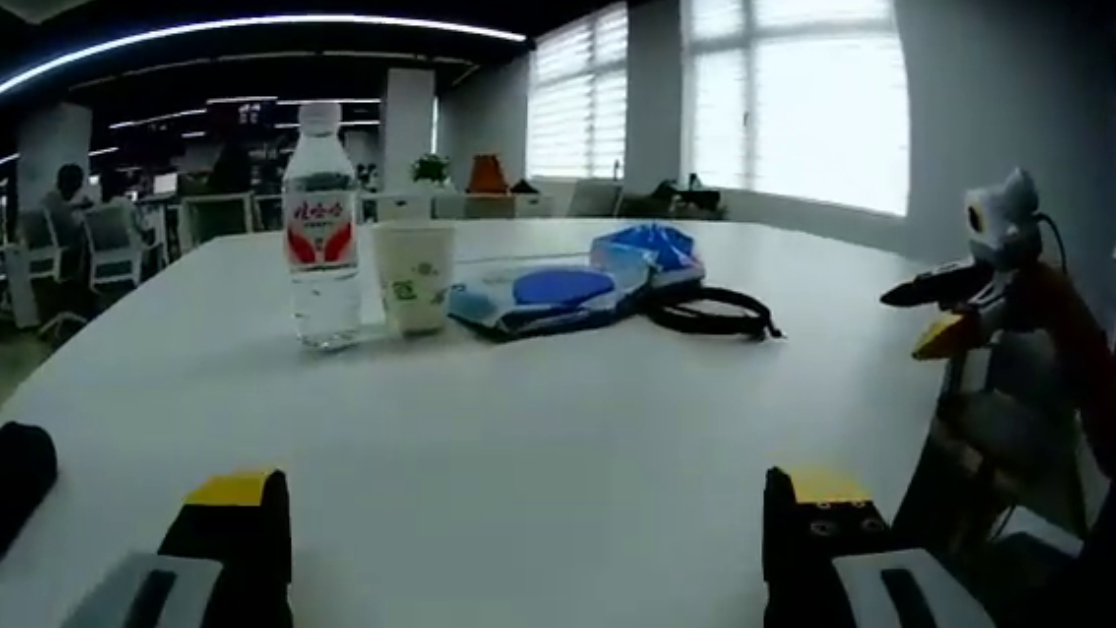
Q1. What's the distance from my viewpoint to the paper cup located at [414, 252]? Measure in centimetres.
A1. 29.4 centimetres

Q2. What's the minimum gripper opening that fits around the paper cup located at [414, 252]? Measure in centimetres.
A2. 5.7 centimetres

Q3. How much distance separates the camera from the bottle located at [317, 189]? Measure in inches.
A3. 9.7 inches

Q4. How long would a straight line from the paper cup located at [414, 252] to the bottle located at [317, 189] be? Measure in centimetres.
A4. 8.4 centimetres

